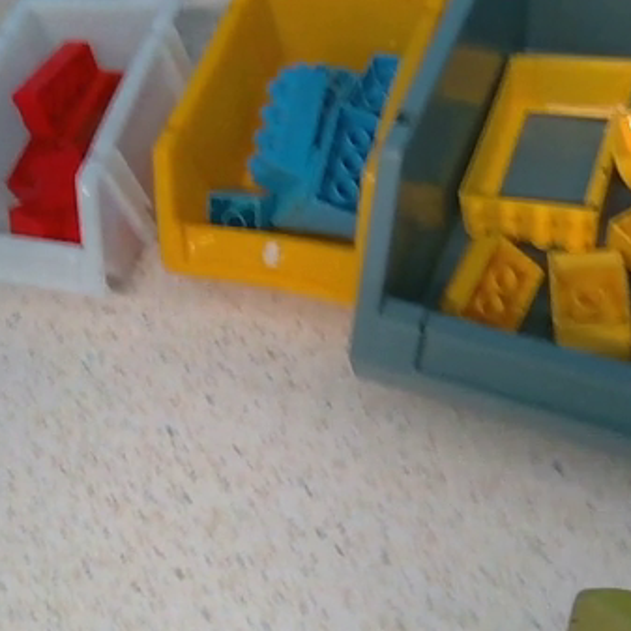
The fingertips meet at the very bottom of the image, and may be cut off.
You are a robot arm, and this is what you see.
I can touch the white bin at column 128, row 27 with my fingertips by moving 7.9cm left, 5.4cm up and 42.6cm forward.
